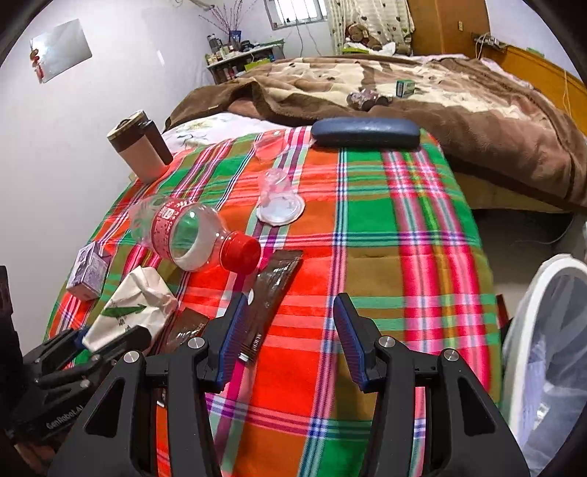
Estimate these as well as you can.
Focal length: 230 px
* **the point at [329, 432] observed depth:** 3.7 in
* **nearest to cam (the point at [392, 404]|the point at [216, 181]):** the point at [392, 404]
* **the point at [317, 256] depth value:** 6.9 in
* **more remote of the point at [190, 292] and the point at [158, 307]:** the point at [190, 292]
